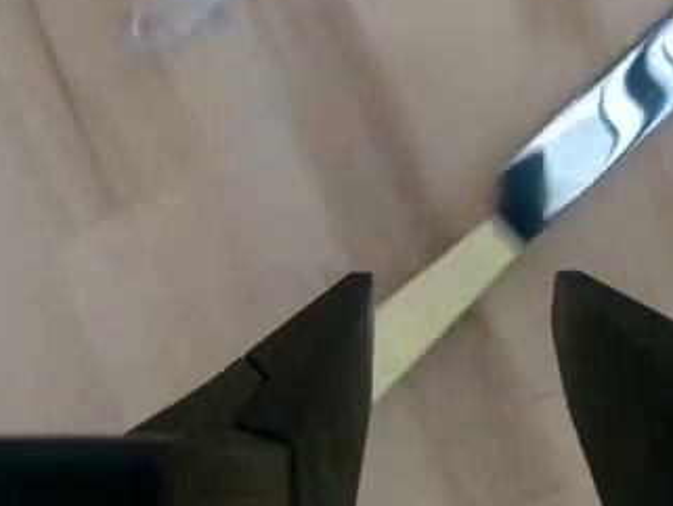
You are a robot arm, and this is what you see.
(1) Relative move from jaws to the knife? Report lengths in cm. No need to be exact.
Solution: right 4, up 2, forward 4
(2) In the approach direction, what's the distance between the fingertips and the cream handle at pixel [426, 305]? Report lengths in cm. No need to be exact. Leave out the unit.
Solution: 3
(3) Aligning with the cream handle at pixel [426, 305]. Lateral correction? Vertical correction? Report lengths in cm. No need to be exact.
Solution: left 0, down 2
